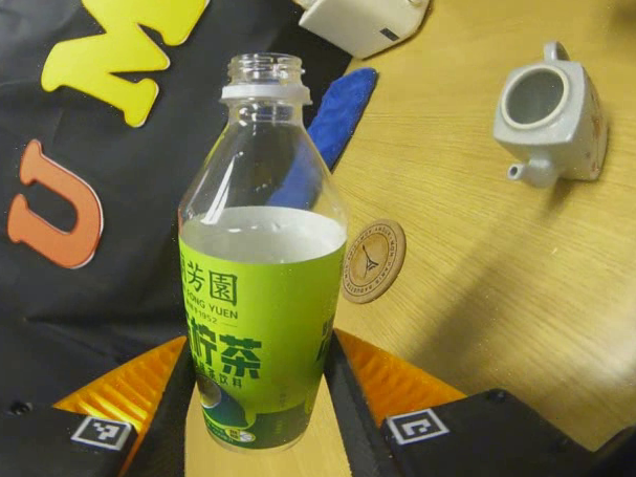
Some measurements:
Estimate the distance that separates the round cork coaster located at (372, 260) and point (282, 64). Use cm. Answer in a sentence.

The distance of the round cork coaster located at (372, 260) from point (282, 64) is about 26.0 cm.

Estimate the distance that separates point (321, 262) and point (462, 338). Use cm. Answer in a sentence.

The distance of point (321, 262) from point (462, 338) is about 15.8 cm.

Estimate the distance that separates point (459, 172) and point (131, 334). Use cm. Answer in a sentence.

The distance of point (459, 172) from point (131, 334) is about 80.9 cm.

